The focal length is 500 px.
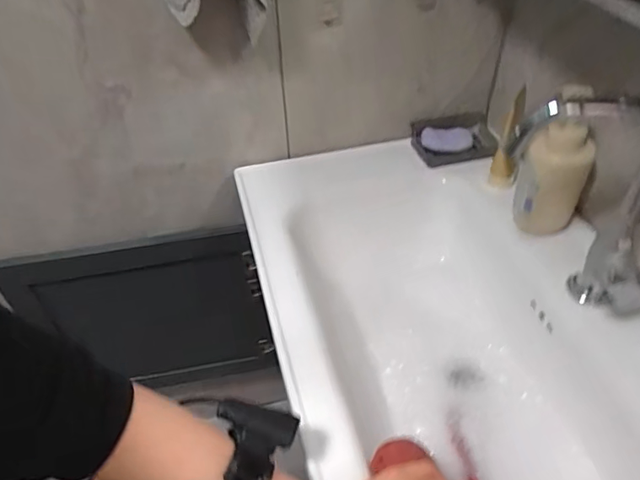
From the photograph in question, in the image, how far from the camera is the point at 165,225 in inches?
34.94

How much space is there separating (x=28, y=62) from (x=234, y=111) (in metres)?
0.286

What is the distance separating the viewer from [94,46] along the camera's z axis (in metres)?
0.682

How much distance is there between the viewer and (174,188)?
0.857 meters

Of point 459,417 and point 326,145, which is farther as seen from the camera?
point 326,145

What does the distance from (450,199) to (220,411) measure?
54.5 centimetres

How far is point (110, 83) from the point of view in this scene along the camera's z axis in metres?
0.728

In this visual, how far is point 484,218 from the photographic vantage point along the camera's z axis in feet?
2.594

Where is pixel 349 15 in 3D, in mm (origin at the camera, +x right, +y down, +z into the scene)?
(43, -327, 746)

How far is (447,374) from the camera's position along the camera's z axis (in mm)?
702

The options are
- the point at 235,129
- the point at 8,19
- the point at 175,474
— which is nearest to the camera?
the point at 175,474

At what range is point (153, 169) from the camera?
0.830m

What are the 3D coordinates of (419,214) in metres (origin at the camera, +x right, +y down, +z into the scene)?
(0.164, -0.041, 0.825)

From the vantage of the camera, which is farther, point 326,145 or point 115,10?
point 326,145

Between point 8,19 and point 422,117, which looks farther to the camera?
point 422,117

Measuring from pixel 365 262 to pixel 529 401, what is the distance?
321mm

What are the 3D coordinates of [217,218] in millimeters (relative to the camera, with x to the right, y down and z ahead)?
(-185, -37, 894)

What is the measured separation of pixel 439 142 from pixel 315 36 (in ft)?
0.887

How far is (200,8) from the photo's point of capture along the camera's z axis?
2.086ft

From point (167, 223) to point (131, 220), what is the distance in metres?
0.060

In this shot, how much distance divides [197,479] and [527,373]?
1.602 ft

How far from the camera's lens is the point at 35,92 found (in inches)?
27.90

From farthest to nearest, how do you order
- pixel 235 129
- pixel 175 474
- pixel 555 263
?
1. pixel 235 129
2. pixel 555 263
3. pixel 175 474
